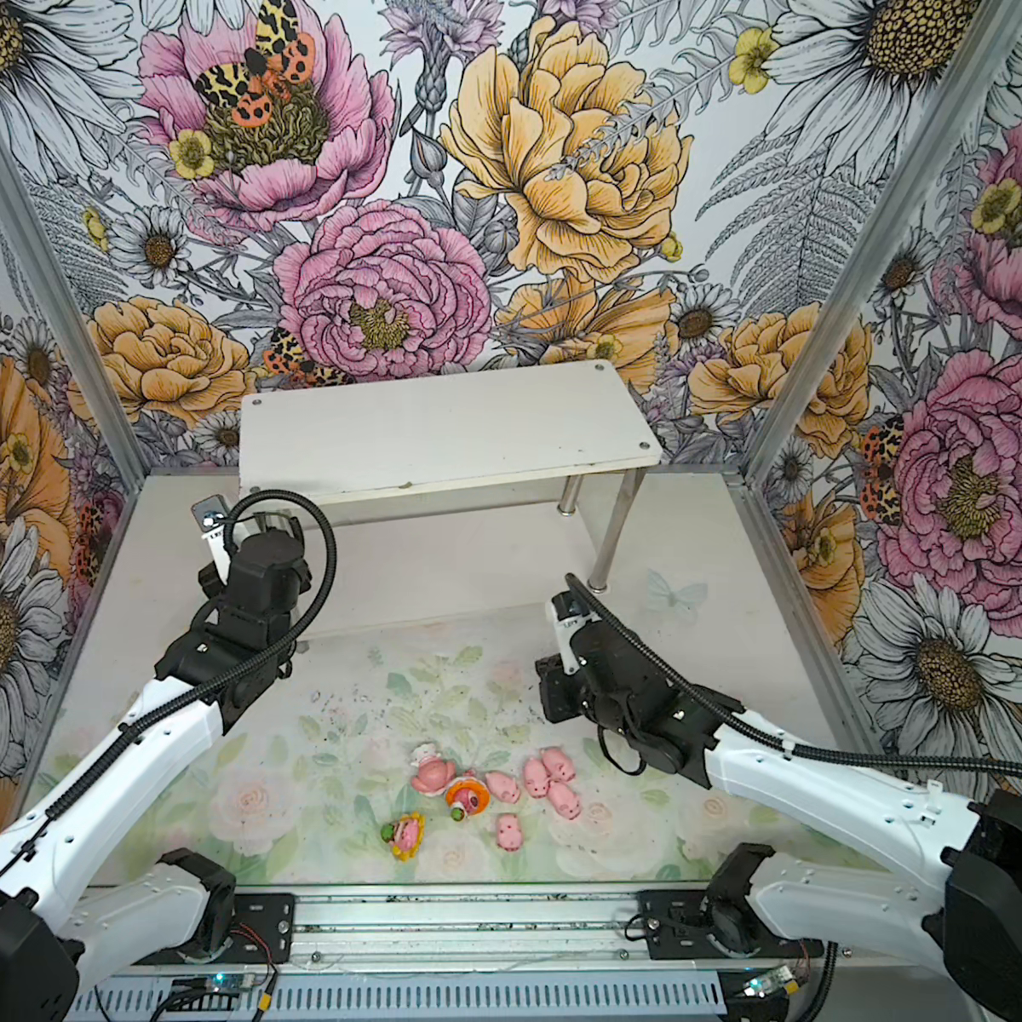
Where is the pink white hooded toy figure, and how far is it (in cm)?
(433, 775), 84.0 cm
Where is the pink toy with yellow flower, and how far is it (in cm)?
(404, 835), 77.3 cm
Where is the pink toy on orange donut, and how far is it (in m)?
(465, 797), 0.814 m
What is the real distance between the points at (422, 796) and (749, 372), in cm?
88.5
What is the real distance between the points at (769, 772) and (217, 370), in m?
0.969
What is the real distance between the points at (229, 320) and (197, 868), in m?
0.773
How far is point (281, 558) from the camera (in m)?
0.582
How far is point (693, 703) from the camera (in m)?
0.607
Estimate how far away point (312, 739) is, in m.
0.898
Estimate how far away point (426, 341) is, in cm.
105.9
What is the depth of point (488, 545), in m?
1.016
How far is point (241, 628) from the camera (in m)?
0.588
